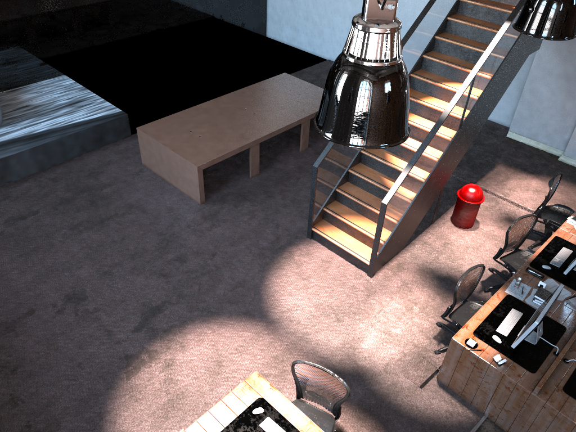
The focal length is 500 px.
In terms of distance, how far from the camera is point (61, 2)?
9946 mm

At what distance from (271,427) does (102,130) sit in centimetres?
673

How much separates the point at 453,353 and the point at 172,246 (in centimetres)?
407

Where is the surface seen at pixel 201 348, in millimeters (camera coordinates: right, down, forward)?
(-1018, 1562, 5883)

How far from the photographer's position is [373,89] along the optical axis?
6.65 ft

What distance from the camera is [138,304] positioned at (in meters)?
6.36

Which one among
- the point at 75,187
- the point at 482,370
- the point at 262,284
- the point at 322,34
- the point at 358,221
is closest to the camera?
the point at 482,370

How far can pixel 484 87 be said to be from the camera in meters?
6.83

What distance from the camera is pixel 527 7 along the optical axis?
358cm

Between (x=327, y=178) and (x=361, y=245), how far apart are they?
1081 millimetres

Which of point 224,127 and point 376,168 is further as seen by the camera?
point 224,127

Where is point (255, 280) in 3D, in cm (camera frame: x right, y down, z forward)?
(-45, 88, 678)

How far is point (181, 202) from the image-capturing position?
808cm

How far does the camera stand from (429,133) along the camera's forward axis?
20.5 feet

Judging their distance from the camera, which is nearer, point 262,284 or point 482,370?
point 482,370

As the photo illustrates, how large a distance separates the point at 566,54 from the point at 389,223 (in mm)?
5261

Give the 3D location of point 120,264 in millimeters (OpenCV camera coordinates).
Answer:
(-2331, 668, 6924)

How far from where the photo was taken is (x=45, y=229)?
744 centimetres

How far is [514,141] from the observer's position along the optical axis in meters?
10.2

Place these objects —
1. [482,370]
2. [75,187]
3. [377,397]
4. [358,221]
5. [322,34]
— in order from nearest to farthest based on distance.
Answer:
[482,370] < [377,397] < [358,221] < [75,187] < [322,34]

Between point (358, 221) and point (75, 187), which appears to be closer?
point (358, 221)

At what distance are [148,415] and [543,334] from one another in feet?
14.0

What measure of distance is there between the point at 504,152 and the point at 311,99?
3933 mm
